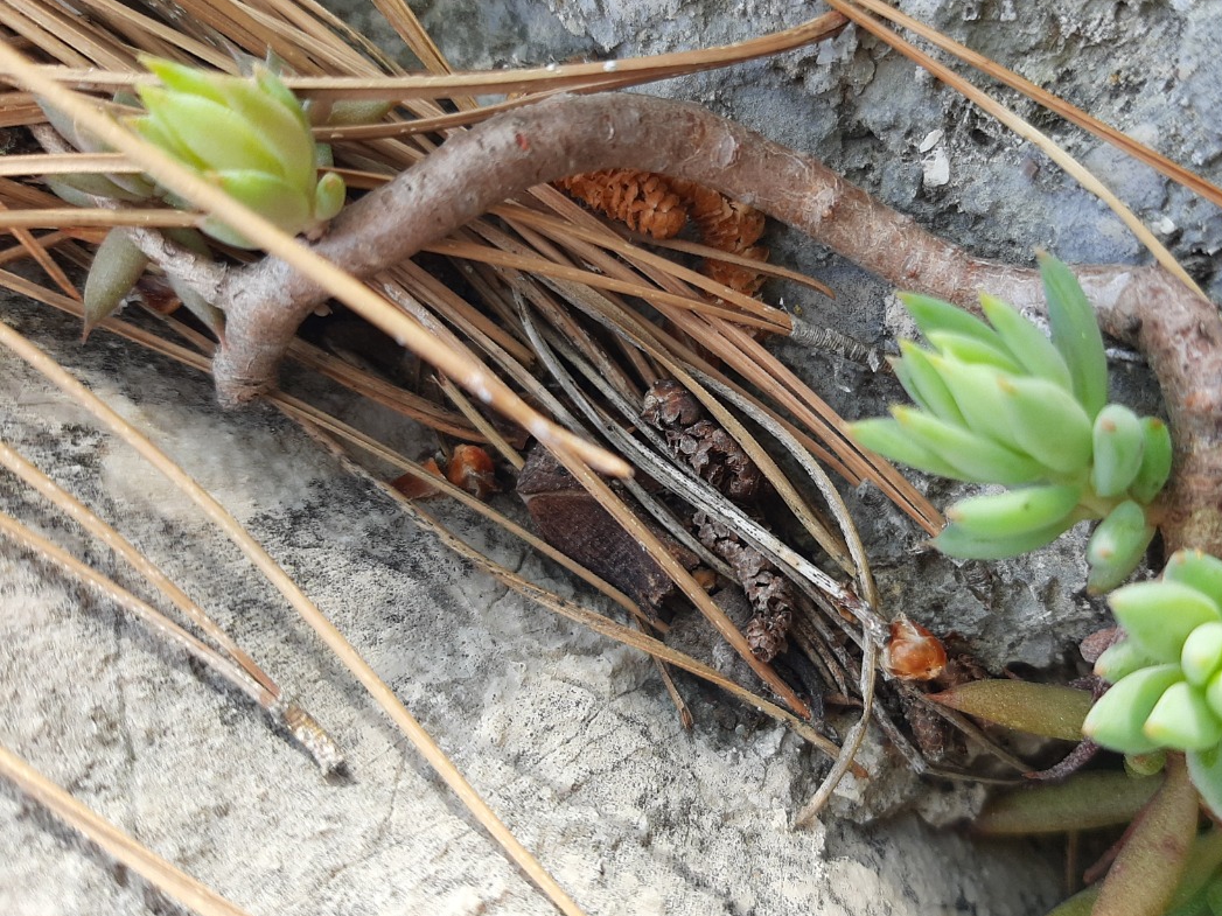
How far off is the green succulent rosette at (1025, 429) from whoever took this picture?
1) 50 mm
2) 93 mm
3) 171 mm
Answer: 2)
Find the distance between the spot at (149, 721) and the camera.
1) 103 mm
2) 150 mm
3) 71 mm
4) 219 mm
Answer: 1)
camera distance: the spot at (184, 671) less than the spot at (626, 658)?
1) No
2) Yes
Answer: 2)
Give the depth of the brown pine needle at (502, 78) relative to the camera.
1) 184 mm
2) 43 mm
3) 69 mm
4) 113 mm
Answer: 4)
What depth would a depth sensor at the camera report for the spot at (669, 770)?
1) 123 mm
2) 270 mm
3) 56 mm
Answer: 1)
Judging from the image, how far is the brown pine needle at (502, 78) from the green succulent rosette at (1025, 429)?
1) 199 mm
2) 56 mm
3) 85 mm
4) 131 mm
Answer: 2)
